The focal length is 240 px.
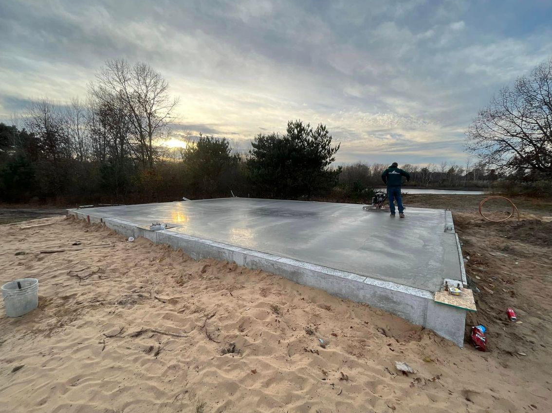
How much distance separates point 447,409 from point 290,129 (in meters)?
12.8

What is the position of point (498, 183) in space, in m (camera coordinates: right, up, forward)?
(16.49, 1.67, 17.53)

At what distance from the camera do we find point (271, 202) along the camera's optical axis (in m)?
10.4

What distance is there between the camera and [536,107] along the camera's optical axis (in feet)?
46.8

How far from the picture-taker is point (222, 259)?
363 centimetres

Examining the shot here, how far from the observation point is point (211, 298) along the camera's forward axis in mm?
2842

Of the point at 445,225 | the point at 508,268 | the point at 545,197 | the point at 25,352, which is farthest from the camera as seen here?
the point at 545,197

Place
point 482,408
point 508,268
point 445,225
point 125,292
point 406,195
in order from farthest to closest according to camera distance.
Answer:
point 406,195 > point 445,225 > point 508,268 > point 125,292 > point 482,408

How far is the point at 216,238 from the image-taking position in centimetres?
408

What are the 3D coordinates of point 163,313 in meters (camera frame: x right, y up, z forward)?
(-1.22, -1.17, 2.56)

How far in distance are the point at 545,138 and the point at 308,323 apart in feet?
67.9

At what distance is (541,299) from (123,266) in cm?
614

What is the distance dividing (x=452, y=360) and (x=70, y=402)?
9.35ft

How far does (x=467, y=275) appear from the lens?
3.59 meters

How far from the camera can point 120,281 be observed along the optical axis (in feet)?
11.1

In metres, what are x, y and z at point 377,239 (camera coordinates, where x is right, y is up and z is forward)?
(1.75, -0.57, 4.05)

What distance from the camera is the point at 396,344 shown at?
2.07 m

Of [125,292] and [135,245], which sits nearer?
[125,292]

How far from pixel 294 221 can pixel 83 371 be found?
4.42 m

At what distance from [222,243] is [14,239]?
556 centimetres

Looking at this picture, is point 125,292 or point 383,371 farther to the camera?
point 125,292

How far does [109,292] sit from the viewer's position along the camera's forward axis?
3.06 m
